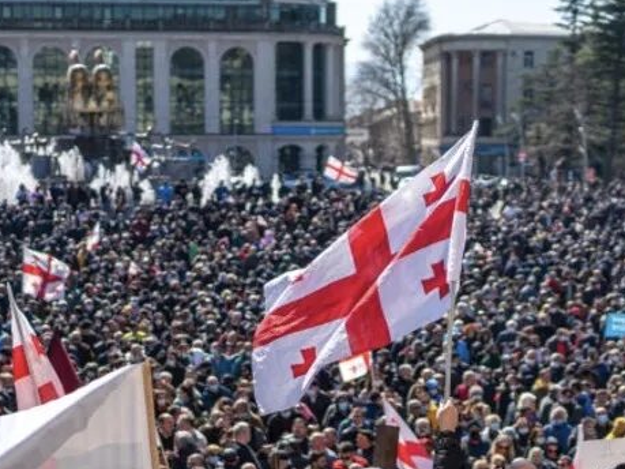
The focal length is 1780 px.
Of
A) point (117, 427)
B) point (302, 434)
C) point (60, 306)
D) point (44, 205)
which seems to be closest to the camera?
point (117, 427)

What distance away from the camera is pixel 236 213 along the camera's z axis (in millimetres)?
37403

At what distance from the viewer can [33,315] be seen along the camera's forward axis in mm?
22399

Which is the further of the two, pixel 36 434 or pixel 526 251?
pixel 526 251

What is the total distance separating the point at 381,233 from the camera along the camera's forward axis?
977cm

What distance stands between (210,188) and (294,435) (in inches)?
1404

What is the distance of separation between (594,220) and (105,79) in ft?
81.7

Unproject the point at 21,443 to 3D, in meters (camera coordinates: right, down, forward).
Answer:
(-0.94, 0.67, 5.78)

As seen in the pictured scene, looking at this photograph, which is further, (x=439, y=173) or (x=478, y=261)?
(x=478, y=261)

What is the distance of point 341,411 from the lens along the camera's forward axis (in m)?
15.5

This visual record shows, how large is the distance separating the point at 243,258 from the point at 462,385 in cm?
1303

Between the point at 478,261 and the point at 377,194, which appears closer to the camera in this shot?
the point at 478,261

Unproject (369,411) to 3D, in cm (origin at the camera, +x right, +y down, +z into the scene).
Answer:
(49, 152, 1536)

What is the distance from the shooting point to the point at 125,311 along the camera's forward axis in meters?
22.3

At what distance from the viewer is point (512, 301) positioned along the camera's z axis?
24.9 meters

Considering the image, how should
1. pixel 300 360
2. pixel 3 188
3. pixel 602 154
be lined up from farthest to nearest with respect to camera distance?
pixel 602 154
pixel 3 188
pixel 300 360

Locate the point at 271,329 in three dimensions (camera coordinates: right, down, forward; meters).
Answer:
(-0.22, 0.50, 9.50)

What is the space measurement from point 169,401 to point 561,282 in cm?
1233

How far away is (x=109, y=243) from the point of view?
32.6 metres

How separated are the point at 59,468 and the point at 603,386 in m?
13.2

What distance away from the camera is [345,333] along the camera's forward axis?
31.6 ft

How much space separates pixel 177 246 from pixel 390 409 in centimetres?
2128

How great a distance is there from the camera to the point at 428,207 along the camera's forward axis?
9828 mm
